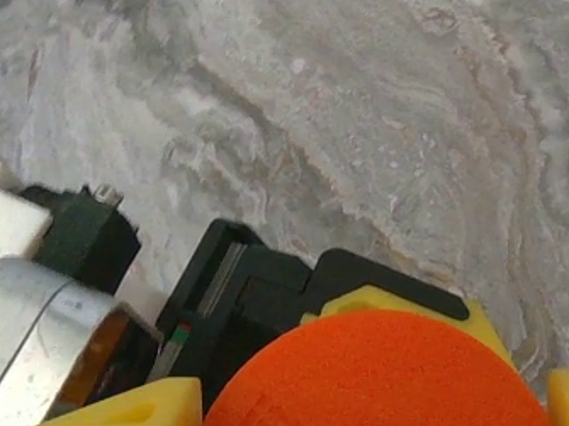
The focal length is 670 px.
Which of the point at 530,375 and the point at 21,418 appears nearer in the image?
the point at 21,418

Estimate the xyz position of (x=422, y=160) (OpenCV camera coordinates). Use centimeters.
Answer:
(7.3, -2.8, 34.5)

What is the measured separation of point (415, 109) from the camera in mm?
356

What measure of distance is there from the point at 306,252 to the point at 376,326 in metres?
0.284

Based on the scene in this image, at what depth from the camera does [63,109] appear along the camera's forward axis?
528 mm

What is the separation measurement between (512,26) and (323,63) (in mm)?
116

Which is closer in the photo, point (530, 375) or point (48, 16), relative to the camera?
point (530, 375)

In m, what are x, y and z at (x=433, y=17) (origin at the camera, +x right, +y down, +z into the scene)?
(0.085, -0.111, 0.364)

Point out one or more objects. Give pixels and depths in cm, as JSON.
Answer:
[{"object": "cap", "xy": [379, 420], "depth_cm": 8.3}, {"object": "tabletop", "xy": [498, 4], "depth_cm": 34.3}]

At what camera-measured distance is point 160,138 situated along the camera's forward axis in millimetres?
459

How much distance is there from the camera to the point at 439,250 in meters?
0.327

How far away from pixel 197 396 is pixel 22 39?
22.29 inches

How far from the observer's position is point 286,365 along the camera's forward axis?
3.45 inches

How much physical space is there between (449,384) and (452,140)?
271 mm

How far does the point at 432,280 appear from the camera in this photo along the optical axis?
32.5 centimetres

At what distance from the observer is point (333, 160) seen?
0.377m

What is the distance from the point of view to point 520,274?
0.302m

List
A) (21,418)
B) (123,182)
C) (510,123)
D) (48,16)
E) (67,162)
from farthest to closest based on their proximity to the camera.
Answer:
(48,16) → (67,162) → (123,182) → (510,123) → (21,418)
